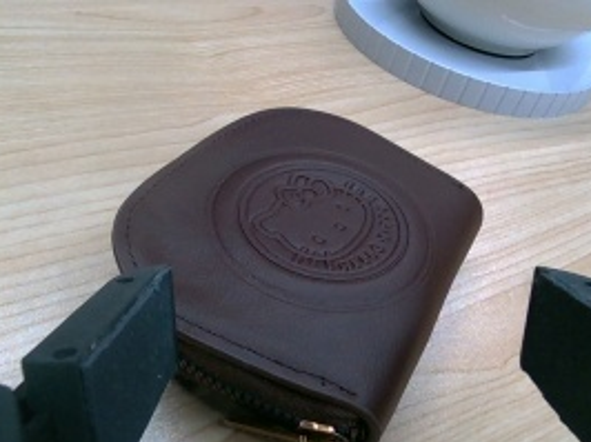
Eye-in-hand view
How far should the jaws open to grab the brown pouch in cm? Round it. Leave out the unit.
9
